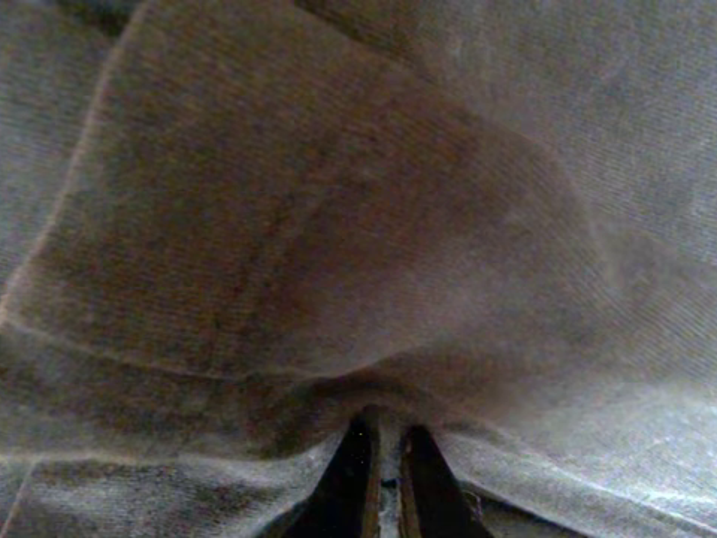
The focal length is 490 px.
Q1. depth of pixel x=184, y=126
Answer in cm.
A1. Roughly 6.7 centimetres.

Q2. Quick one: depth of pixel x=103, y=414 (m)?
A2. Approximately 0.084 metres.

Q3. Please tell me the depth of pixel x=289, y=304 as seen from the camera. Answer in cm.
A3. Close to 8.0 centimetres.

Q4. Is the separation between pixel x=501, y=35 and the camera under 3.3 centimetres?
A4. no

